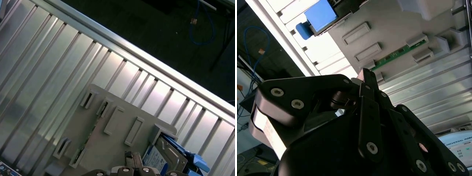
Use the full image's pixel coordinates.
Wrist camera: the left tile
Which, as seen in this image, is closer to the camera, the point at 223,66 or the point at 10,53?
the point at 10,53

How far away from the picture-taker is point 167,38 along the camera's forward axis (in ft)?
3.494

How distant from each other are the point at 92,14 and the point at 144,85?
92.9cm

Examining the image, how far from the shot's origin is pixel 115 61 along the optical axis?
0.336 meters

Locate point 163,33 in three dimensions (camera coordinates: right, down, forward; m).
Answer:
(0.314, -0.378, 1.066)

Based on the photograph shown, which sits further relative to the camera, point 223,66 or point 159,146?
point 223,66

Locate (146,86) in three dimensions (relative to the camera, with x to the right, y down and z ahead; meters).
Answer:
(0.062, -0.003, 0.333)

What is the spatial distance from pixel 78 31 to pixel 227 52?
3.766ft

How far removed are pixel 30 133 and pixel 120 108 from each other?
19.9 cm

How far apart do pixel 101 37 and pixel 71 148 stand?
24.3 cm

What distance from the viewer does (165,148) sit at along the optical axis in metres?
0.240

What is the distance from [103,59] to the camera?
1.113 ft

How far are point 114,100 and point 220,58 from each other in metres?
1.070

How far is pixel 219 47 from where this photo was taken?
1.069 metres

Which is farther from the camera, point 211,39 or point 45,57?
point 211,39

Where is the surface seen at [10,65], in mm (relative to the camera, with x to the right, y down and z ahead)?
(-228, -47, 331)

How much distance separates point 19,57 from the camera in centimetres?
33.2

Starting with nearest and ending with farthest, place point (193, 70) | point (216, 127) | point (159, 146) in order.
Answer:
1. point (159, 146)
2. point (216, 127)
3. point (193, 70)

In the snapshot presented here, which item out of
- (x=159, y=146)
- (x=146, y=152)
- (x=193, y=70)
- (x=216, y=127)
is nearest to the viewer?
(x=159, y=146)

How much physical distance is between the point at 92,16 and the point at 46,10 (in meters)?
0.807

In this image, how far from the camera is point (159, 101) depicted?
33.1 centimetres

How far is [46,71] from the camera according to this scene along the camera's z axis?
13.12 inches

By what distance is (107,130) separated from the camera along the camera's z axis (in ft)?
1.030
